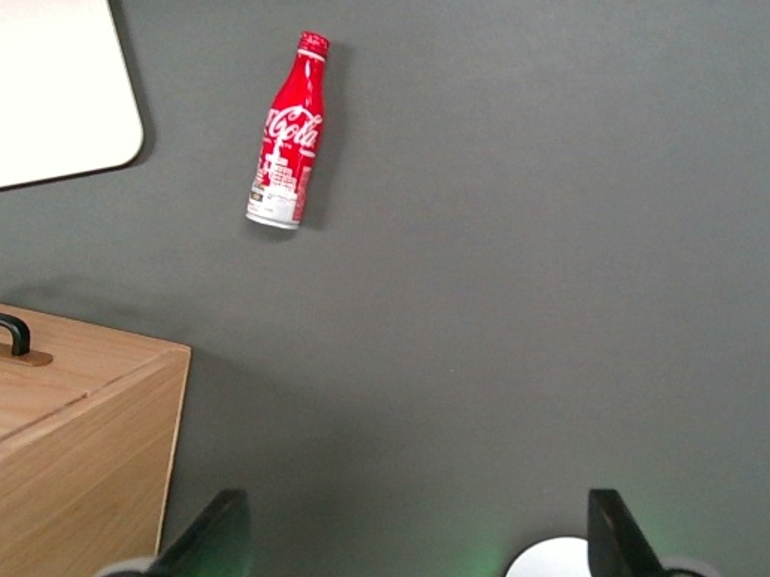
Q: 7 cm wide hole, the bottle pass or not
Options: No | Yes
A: Yes
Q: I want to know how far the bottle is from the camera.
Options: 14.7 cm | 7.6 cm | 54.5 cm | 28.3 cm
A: 54.5 cm
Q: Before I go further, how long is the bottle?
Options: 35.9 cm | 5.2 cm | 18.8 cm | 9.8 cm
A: 18.8 cm
